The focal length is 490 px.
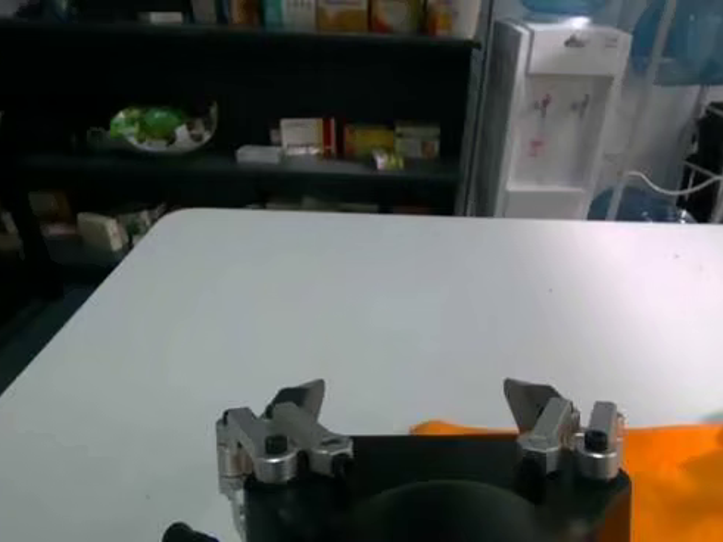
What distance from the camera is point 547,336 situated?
315 millimetres

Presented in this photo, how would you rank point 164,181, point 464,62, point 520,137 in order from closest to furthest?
1. point 520,137
2. point 464,62
3. point 164,181

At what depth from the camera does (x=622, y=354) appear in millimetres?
298

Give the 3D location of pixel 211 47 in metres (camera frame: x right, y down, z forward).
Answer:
(-0.475, -0.707, 1.574)

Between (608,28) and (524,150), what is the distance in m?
0.363

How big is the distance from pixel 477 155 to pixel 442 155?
0.462 ft

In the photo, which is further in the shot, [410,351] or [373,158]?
[373,158]

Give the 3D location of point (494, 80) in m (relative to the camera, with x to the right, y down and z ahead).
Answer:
(0.388, -0.557, 1.391)

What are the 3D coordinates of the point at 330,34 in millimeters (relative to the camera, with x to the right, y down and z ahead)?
(-83, -647, 1338)

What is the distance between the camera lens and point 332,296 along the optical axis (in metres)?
0.356

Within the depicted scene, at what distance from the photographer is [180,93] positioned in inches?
65.30

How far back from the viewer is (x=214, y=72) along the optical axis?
5.298 ft

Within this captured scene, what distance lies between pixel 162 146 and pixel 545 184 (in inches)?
45.50

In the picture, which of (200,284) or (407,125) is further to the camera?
(407,125)

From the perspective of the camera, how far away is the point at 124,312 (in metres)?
0.343

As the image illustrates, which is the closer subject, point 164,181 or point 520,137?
point 520,137

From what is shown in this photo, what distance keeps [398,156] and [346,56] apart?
358 mm

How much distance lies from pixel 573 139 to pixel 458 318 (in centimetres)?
121.5

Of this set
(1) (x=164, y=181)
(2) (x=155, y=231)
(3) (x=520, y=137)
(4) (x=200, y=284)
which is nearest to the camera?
(4) (x=200, y=284)

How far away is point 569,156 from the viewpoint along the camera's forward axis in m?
1.372

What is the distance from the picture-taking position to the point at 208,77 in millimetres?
1622

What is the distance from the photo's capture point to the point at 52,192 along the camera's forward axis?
1.816 m
